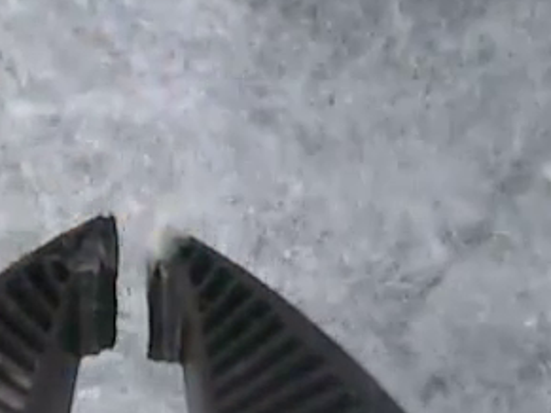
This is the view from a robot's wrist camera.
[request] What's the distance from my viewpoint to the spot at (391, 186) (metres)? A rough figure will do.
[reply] around 0.17 meters
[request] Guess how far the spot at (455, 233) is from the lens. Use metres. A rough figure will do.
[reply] around 0.17 meters
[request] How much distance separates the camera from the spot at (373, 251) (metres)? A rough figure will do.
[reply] around 0.17 meters
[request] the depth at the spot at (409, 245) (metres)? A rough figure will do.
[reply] around 0.17 meters
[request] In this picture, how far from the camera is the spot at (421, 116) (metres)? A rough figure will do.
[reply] around 0.17 meters
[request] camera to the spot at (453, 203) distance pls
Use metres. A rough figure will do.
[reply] around 0.17 meters
